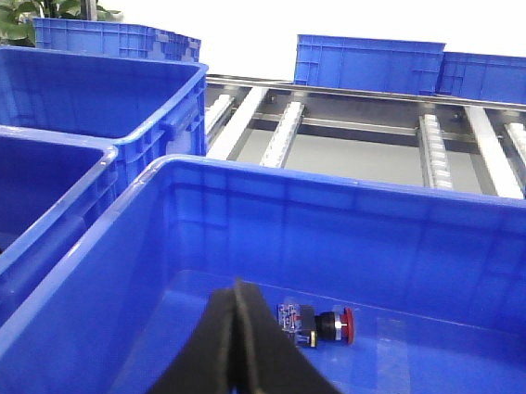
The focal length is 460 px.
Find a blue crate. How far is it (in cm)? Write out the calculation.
Pixel: (331, 62)
Edge pixels: (297, 59), (439, 69)
Size in pixels = √((439 − 297)² + (69 − 59)²) = 142 px
True size ≈ 41.8 cm
Depth = focal length × true size / size in pixels = 460 × 41.8 / 142 = 135.4 cm
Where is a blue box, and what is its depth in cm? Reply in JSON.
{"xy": [143, 105], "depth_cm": 84.4}
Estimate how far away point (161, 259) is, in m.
0.53
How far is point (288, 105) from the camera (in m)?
1.11
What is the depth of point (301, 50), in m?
1.44
